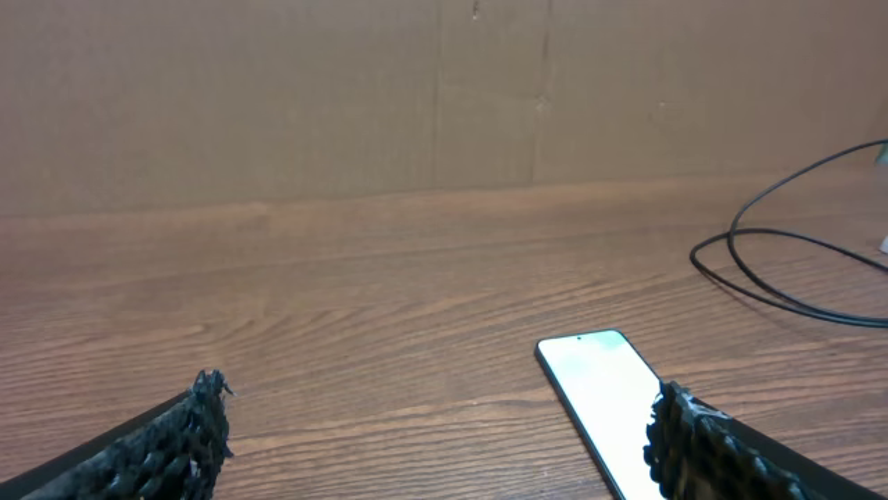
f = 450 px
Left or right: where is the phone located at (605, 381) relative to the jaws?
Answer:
right
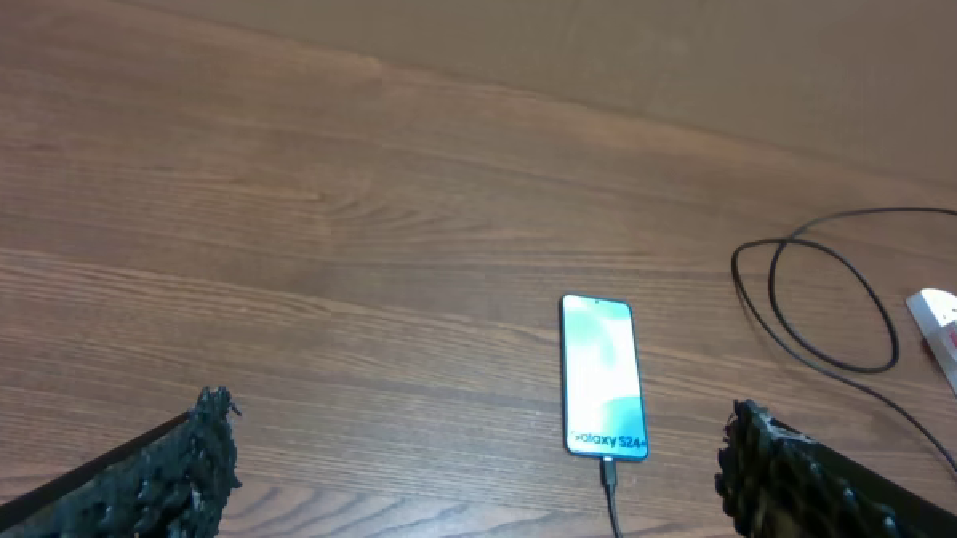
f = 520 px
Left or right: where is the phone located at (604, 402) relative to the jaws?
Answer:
right
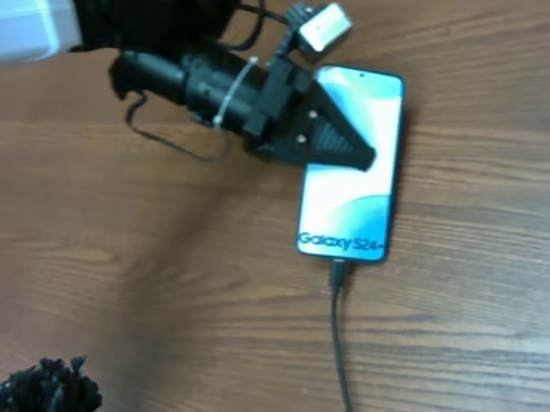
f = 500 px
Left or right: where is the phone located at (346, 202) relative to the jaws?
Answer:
right
